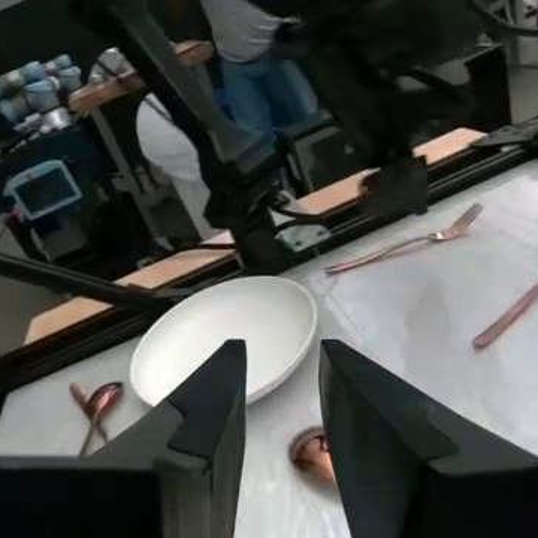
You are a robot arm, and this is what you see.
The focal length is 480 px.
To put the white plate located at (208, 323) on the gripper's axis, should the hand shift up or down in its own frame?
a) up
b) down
b) down
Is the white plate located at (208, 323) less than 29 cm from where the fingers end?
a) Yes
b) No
b) No
